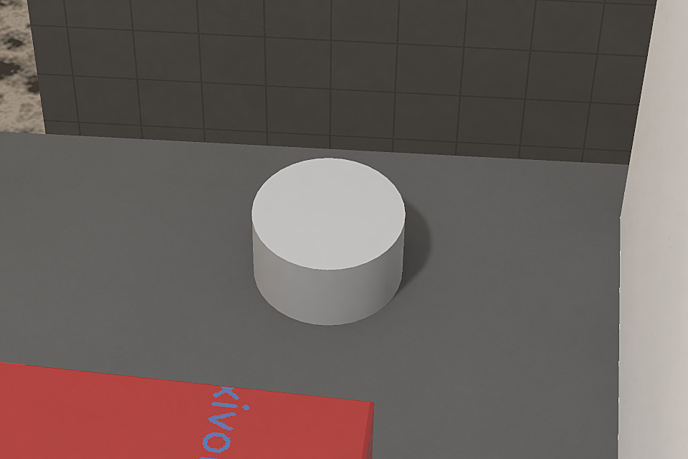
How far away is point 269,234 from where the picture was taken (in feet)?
1.587

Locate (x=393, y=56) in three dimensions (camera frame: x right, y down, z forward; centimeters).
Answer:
(2.5, -8.7, 97.7)

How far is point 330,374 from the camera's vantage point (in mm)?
481

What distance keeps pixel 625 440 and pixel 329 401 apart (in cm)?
10.7

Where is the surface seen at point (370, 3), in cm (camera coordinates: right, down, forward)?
(1.3, -11.0, 95.3)

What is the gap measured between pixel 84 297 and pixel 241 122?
1.727 ft

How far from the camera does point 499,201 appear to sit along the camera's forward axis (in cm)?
52.1

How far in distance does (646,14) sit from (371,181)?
1.576 feet

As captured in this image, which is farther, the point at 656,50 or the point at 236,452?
the point at 656,50

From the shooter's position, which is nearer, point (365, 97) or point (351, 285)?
point (351, 285)

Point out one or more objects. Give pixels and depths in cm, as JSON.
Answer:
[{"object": "cylinder", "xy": [328, 241], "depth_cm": 48.2}]

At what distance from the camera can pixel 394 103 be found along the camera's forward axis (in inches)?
39.40

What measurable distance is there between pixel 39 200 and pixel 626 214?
0.155 metres

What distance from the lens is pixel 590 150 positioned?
101.6cm

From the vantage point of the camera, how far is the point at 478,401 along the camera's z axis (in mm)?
476

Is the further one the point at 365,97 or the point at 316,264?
the point at 365,97

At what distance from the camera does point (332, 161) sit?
501 millimetres

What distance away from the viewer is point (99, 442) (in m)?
0.361
